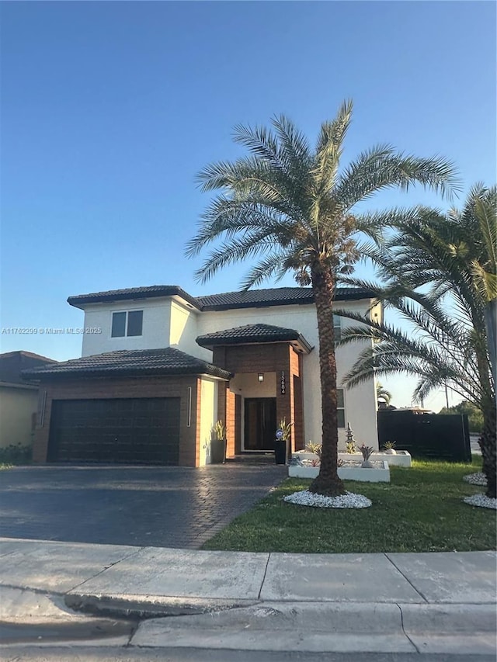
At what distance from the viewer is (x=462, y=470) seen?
1491 cm

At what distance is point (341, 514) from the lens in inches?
332

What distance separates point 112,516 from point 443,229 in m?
9.03

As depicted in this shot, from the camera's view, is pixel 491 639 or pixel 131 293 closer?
pixel 491 639

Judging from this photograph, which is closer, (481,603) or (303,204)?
(481,603)

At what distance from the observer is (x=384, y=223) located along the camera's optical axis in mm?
10656

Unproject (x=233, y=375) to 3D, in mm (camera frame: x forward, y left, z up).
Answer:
(17531, 584, -1707)

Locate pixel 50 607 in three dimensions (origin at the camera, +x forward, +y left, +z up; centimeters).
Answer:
(492, 214, -299)

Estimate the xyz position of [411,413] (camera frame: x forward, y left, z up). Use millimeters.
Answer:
(19047, -6850, -3450)

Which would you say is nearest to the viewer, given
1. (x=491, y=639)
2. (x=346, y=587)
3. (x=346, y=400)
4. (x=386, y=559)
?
(x=491, y=639)

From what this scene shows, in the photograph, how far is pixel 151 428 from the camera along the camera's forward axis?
1579 cm

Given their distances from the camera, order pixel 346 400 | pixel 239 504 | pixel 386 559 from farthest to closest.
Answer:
pixel 346 400, pixel 239 504, pixel 386 559

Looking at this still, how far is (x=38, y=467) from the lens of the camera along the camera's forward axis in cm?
1552

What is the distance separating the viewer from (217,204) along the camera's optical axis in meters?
10.5

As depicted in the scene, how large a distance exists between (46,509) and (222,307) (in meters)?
13.0

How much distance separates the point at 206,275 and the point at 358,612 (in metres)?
8.92

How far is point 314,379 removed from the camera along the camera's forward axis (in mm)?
19188

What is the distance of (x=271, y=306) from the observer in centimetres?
2006

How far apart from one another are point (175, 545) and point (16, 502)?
16.6 feet

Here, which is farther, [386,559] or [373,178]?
[373,178]

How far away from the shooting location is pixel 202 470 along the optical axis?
1423 cm

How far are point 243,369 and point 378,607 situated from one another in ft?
43.1

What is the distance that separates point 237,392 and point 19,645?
1533 cm
